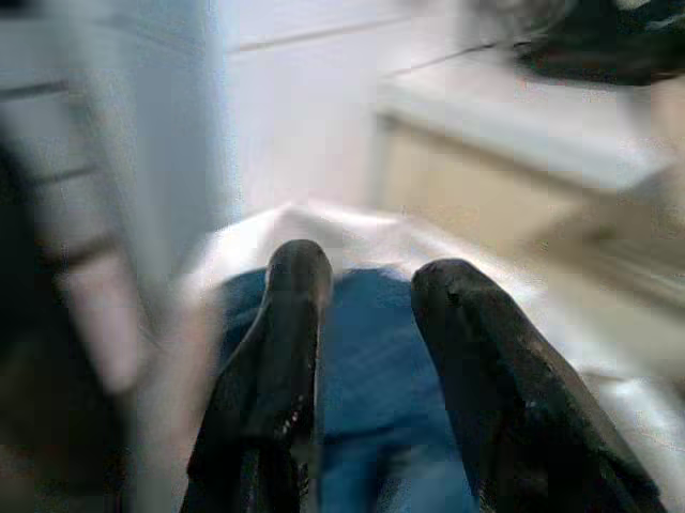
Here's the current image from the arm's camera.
**Tell me the distance between the camera and the spot at (478, 304). (Unit: cm) Use a full sentence.**
The camera sees the spot at (478, 304) at a depth of 8 cm.

**Compare the depth of the spot at (248, 52) and the spot at (401, 252). Which is farther? Use a full sentence.**
Between the spot at (248, 52) and the spot at (401, 252), the more distant from the lens is the spot at (401, 252).

**The spot at (528, 348) to the spot at (248, 52), how far (cm)? Use a full sentence.**
Measured point to point, the spot at (528, 348) and the spot at (248, 52) are 28 cm apart.

**Are the camera and the spot at (528, 348) less than 3 cm apart?**
no

**Of the two, the spot at (237, 250) and the spot at (552, 357), which is closest to the camera? Use a full sentence.**
Weighing the spot at (237, 250) against the spot at (552, 357) for camera distance, the nearer is the spot at (552, 357).

**How far apart are the spot at (293, 45) and the spot at (478, 304) in real space, point to point (cm)? Use a full sentence.**
The straight-line distance between the spot at (293, 45) and the spot at (478, 304) is 29 cm.

**Checking: how far is the spot at (293, 45) from my camera right now (cm)? Use a full sentence.**
The camera is separated from the spot at (293, 45) by 31 cm.

